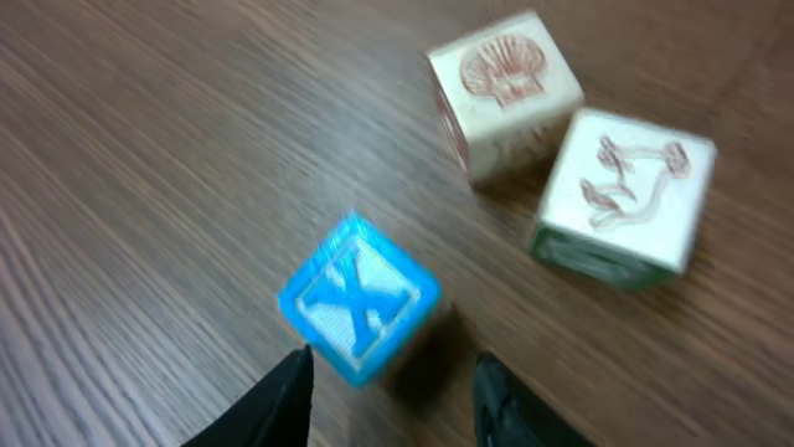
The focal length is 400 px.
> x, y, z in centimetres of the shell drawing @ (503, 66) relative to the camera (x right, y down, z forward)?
(2.8, -4.0, 10.2)
